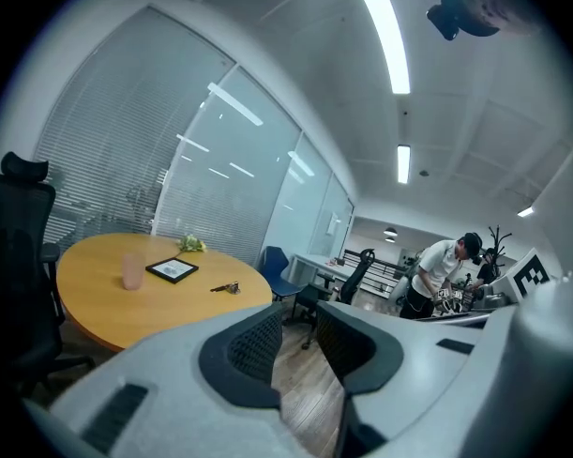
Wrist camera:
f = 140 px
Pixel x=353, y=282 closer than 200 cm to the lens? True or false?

true

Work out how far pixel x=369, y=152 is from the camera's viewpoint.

279 cm

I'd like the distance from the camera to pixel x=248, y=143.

121 cm

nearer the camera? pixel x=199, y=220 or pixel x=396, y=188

pixel x=199, y=220

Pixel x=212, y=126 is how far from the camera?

94 cm

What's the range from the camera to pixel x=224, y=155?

109 cm

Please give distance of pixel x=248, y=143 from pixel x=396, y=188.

419 cm

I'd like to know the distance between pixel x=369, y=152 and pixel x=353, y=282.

309 cm

